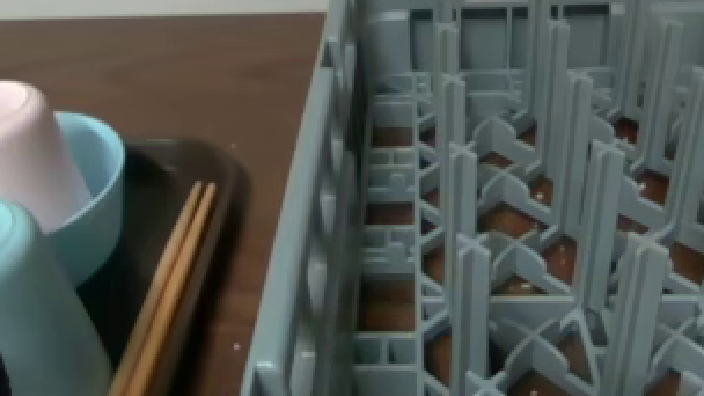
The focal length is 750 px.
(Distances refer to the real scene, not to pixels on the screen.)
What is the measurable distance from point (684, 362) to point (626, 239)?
72 mm

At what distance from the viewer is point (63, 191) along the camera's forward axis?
34.3cm

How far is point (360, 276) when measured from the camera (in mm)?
348

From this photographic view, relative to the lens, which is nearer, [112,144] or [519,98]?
[112,144]

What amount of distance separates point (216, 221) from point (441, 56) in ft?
0.502

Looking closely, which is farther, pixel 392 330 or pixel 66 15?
pixel 66 15

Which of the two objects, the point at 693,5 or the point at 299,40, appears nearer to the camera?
the point at 693,5

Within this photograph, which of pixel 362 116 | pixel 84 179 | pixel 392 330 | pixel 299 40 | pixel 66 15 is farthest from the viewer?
pixel 66 15

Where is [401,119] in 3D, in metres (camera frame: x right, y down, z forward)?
(0.030, -0.048, 0.452)

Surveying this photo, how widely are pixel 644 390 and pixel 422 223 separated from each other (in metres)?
0.144

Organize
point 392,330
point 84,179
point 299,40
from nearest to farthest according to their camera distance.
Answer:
1. point 392,330
2. point 84,179
3. point 299,40

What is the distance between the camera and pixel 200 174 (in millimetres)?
425

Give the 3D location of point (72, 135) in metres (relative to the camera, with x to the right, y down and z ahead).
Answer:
(-0.144, -0.033, 0.389)

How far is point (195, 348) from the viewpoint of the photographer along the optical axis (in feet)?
1.079

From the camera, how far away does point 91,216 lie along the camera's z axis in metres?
0.345

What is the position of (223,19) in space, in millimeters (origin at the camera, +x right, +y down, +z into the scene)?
(-104, -145, 601)

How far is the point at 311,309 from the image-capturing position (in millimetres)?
216

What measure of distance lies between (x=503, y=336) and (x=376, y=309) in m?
0.058

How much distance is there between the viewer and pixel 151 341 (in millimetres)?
323

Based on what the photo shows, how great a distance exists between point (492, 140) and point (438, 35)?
0.067 metres

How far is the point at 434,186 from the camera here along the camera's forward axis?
1.325 ft

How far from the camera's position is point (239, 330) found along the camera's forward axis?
336mm

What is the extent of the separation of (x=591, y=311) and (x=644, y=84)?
173 mm
